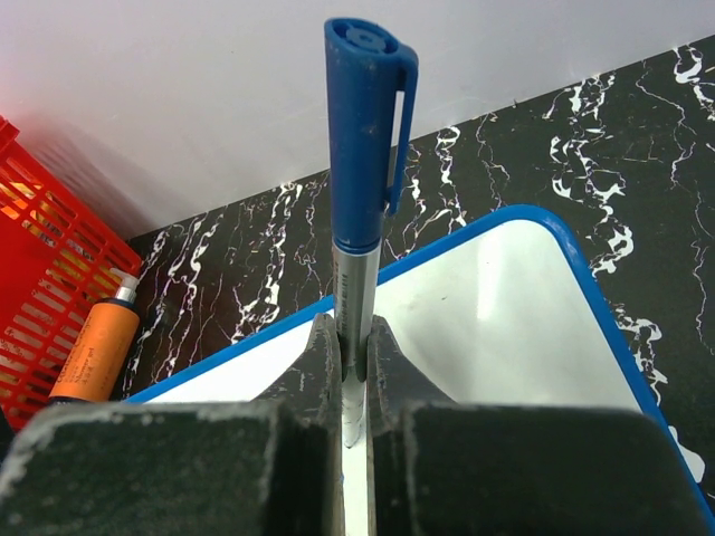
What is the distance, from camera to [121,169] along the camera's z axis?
0.58m

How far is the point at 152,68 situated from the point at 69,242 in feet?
0.80

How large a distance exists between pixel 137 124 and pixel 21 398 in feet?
1.11

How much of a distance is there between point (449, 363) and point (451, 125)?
1.205ft

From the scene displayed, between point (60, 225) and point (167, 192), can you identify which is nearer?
point (60, 225)

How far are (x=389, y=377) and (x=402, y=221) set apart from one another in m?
0.36

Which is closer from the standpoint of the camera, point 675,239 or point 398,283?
point 398,283

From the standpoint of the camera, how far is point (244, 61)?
0.45 m

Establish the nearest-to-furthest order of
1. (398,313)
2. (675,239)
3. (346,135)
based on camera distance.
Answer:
(346,135), (398,313), (675,239)

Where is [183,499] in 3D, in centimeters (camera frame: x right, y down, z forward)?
(-1.2, 1.6, 3.0)

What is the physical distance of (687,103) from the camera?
1.187 ft

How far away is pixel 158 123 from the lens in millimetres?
518

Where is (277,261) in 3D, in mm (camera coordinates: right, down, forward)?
(-96, -12, 499)

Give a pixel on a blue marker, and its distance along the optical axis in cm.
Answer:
(361, 145), 7.1 cm

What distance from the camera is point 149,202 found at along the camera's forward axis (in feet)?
2.09

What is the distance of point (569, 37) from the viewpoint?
1.323 feet

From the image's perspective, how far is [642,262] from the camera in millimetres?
306

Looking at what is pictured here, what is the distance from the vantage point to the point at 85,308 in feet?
1.80
